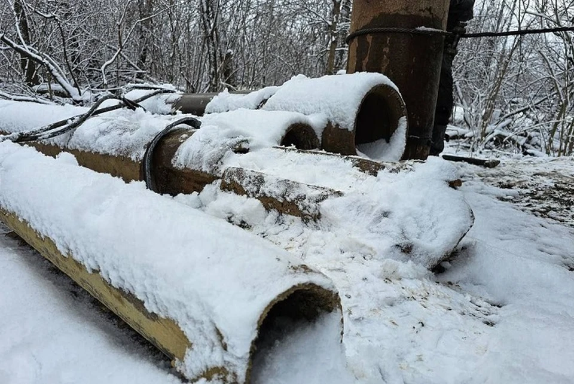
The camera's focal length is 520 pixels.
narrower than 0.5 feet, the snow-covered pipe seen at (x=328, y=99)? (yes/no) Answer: no
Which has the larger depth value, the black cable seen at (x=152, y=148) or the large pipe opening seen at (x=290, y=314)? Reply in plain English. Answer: Comparing how far the black cable seen at (x=152, y=148) and the large pipe opening seen at (x=290, y=314) are from the camera, the farther is the black cable.
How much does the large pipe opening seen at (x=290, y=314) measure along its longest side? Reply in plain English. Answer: The longest visible dimension of the large pipe opening seen at (x=290, y=314) is 0.9 feet.
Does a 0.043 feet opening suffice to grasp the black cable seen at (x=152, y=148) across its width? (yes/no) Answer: no
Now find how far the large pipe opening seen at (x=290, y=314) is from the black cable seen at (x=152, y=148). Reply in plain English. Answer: A straight line from the black cable seen at (x=152, y=148) to the large pipe opening seen at (x=290, y=314) would be 3.2 feet long.
